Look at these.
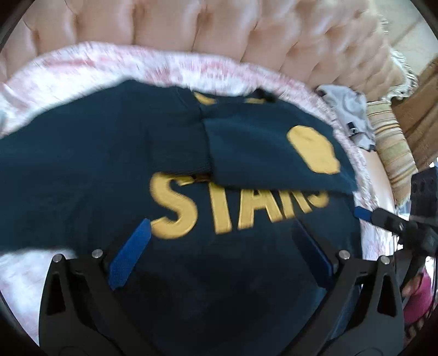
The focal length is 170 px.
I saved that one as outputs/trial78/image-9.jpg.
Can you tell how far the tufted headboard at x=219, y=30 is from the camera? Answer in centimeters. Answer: 26.8cm.
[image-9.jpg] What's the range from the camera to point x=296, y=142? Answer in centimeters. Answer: 18.6cm.
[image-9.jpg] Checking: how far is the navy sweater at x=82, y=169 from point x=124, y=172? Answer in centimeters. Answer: 4.3cm.
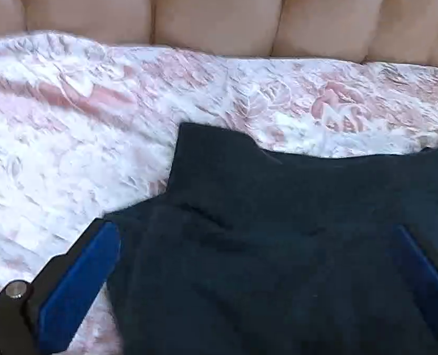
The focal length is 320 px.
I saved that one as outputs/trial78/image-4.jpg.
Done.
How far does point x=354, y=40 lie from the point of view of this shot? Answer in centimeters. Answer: 33.8cm.
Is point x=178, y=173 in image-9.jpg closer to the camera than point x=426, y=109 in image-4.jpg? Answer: Yes.
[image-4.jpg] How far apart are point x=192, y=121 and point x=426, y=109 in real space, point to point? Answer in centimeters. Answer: 28.0cm.
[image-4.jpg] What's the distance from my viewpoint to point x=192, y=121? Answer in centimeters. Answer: 25.5cm.
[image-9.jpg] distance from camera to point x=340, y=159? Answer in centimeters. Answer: 20.4cm.
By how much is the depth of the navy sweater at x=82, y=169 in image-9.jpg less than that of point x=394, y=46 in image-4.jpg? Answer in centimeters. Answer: 24.8cm.
